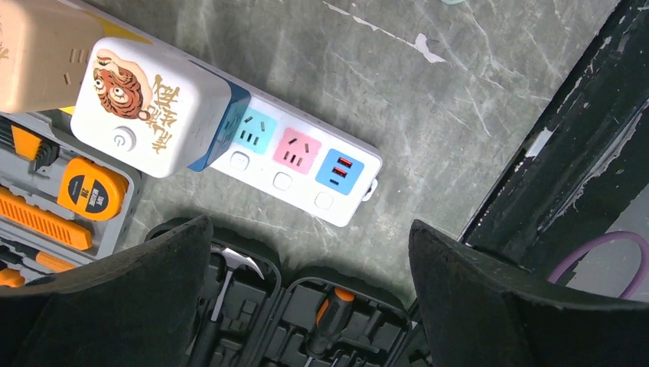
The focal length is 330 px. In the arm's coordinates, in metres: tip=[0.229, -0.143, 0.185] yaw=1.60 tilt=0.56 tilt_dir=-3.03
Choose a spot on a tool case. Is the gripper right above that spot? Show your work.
Tool case: at (271, 305)
Where the gripper would land: (326, 151)
Gap right in the image ≈ -0.057 m
Gap up in the image ≈ -0.168 m
Image right, in the arm's axes = (cos(yaw), sin(yaw)) = (cos(1.60), sin(1.60)) = (-0.029, 1.000)
Image up, in the arm's axes = (-sin(yaw), cos(yaw)) = (-1.000, -0.029)
Move = gap right · image right + gap up · image up = -0.057 · (-0.029, 1.000) + (-0.168) · (-1.000, -0.029) = (0.170, -0.052) m
Goal = tip + move = (0.229, -0.143) + (0.170, -0.052) = (0.399, -0.195) m
Distance to move = √(0.170² + (-0.052)²) = 0.178 m
Lined up (within 0.02 m)? 0.178 ≥ 0.02, so no
